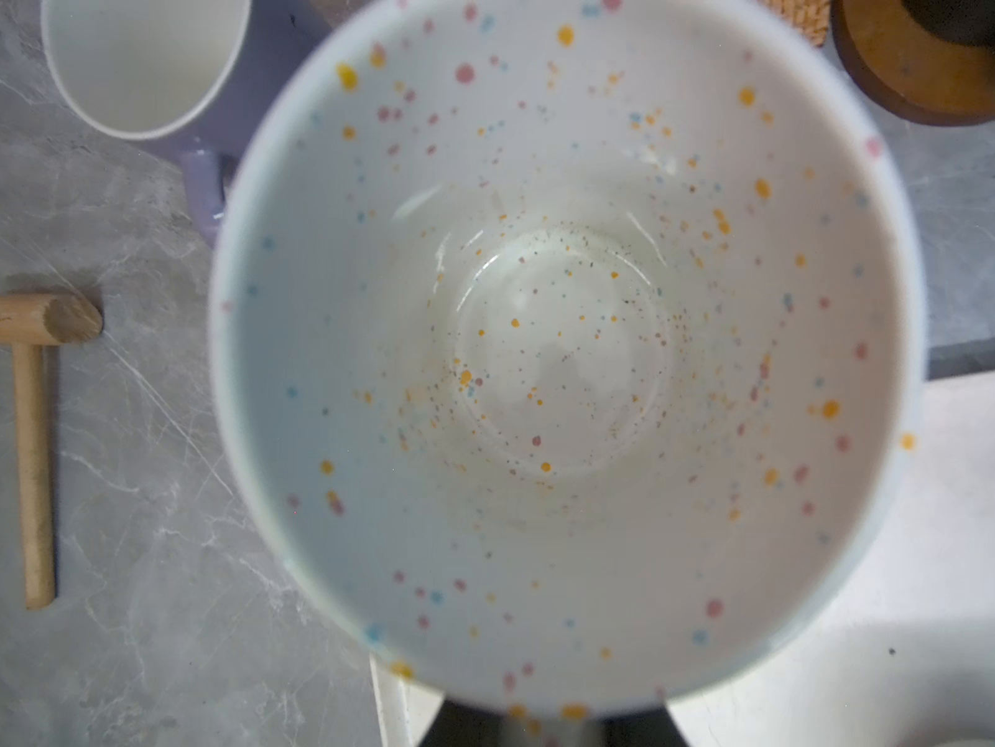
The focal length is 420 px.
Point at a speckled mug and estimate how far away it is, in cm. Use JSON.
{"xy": [568, 286], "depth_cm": 14.1}
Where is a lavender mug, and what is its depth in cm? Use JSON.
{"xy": [145, 48], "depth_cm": 17.6}
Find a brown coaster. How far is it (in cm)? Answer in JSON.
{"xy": [937, 81], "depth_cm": 17.9}
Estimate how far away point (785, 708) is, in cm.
19.7
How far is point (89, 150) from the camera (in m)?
0.261
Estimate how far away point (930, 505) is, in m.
0.187
